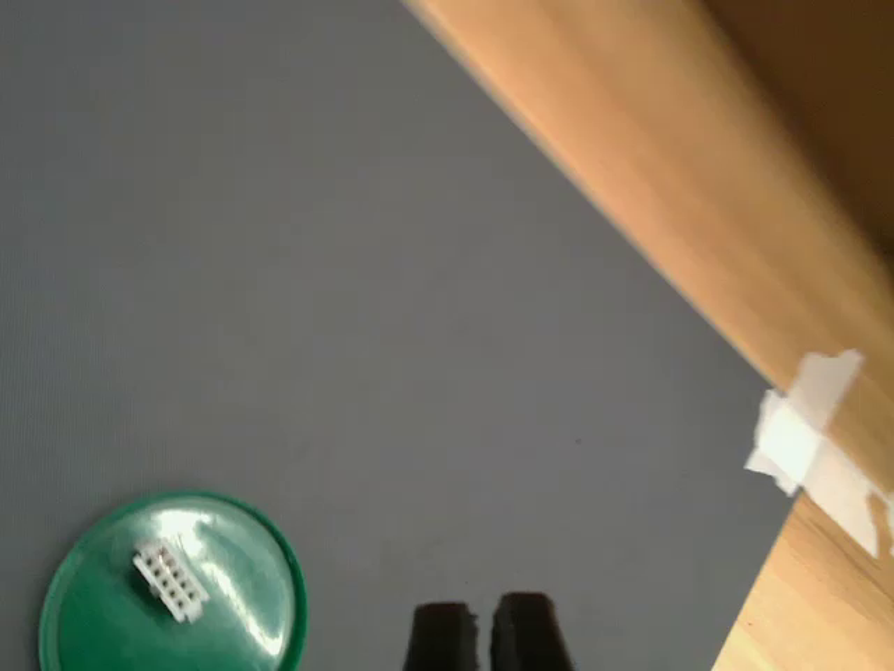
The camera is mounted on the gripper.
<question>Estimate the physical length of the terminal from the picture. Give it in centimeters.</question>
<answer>3.2 centimeters or so.</answer>
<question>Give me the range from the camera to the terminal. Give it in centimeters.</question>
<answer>It's 29.5 centimeters away.</answer>
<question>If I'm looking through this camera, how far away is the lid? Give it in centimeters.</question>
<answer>Roughly 30.3 centimeters.</answer>
